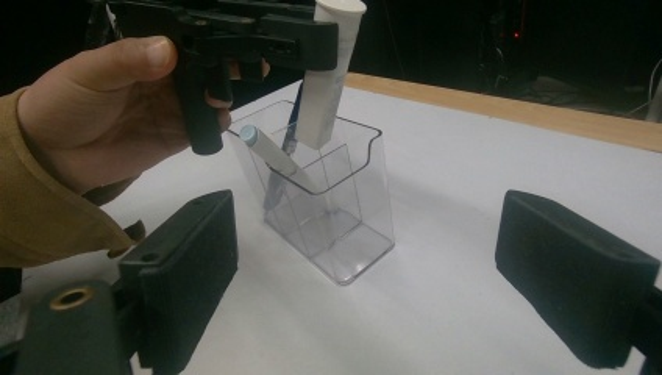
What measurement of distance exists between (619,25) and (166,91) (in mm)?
1740

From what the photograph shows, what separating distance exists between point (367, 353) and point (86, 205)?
8.36 inches

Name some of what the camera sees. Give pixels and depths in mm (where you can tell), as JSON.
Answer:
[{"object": "clear plastic holder", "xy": [328, 211]}, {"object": "pale blue cap", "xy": [249, 135], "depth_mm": 193}, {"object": "blue pen", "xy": [292, 128]}, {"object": "tube", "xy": [323, 102], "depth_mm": 199}]

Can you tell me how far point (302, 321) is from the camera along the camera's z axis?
23.5 centimetres

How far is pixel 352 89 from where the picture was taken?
0.588 metres

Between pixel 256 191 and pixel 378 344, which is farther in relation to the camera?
pixel 256 191

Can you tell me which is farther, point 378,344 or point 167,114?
point 167,114

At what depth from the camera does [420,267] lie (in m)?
0.252

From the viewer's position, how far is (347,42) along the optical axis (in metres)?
0.177

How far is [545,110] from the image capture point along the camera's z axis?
1.450ft

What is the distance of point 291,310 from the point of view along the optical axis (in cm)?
24.4

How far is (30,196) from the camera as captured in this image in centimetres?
21.2

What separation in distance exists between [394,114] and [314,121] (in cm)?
28.9

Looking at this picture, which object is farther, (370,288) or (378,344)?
(370,288)

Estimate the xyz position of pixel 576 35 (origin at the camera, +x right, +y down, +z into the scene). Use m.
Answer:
(1.086, -0.672, 1.486)

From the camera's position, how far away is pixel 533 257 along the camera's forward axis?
0.254 ft

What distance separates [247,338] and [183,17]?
20.0 centimetres

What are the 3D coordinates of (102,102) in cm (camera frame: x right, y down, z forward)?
(-13.7, -5.1, 20.1)
